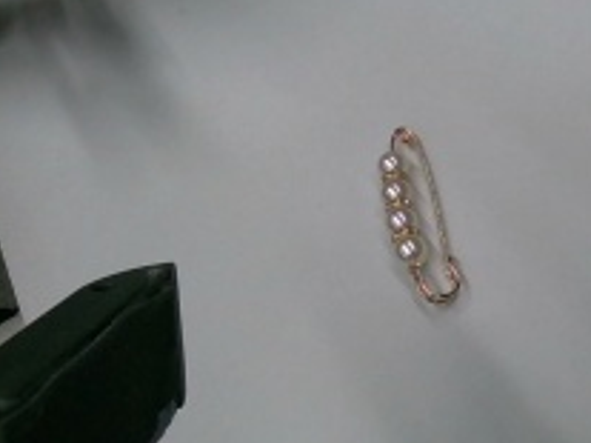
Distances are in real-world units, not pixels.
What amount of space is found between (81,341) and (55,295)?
21.3 centimetres

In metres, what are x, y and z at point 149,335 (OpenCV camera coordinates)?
(-0.016, 0.013, 0.075)

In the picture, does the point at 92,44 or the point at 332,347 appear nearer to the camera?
the point at 332,347

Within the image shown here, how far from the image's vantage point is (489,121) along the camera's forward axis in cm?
23.1

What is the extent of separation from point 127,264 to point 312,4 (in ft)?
0.49

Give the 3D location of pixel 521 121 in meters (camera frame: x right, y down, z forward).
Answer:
(0.086, -0.038, 0.226)

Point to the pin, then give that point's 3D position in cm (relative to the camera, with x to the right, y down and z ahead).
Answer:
(421, 218), at (4.6, -0.1, 22.0)

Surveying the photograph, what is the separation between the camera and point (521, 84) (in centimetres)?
23.5

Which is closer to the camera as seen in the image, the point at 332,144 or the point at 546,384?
the point at 546,384

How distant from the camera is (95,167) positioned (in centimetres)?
30.0

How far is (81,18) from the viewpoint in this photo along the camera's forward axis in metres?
0.37

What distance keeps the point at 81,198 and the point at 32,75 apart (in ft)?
0.34

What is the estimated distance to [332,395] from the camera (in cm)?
19.8

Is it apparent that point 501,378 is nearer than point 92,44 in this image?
Yes

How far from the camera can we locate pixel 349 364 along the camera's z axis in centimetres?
20.2

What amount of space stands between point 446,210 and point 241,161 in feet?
0.31

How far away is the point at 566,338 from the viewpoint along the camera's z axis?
177 mm

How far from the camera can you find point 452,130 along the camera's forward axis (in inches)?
9.28
